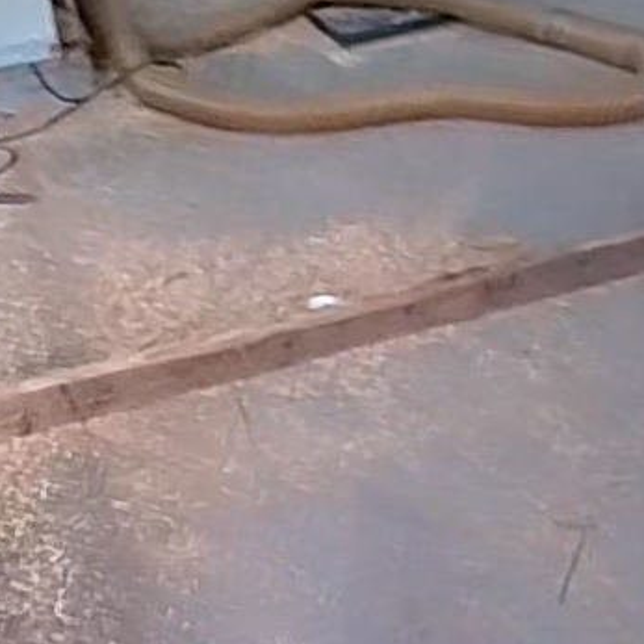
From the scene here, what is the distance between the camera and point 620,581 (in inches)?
72.52

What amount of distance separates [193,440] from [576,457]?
79.8 centimetres

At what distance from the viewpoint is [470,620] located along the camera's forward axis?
1806 mm

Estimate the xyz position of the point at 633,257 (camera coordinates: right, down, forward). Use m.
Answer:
(0.774, -0.159, 2.660)

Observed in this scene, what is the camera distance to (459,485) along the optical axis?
2.118 metres

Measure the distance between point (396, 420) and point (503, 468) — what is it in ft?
0.901

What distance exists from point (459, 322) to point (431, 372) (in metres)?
0.226

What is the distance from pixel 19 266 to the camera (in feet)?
9.422

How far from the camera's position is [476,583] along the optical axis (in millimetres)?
1882

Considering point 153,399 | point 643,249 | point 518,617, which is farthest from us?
point 643,249

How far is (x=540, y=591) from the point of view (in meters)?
1.858

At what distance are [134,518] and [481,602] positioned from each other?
2.277ft

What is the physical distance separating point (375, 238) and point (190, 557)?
1255mm

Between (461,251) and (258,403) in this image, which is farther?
(461,251)

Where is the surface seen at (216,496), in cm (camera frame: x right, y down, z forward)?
(-21.3, 35.2, 209.0)

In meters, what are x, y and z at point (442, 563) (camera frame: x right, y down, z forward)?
(0.224, 0.448, 1.929)

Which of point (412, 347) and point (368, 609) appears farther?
point (412, 347)

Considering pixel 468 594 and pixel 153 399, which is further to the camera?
pixel 153 399

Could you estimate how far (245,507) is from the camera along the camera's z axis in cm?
206.5

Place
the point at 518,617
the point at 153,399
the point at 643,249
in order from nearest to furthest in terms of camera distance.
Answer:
the point at 518,617
the point at 153,399
the point at 643,249

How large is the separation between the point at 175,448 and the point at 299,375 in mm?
355

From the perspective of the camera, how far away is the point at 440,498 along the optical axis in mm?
2087

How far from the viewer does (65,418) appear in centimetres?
223.7
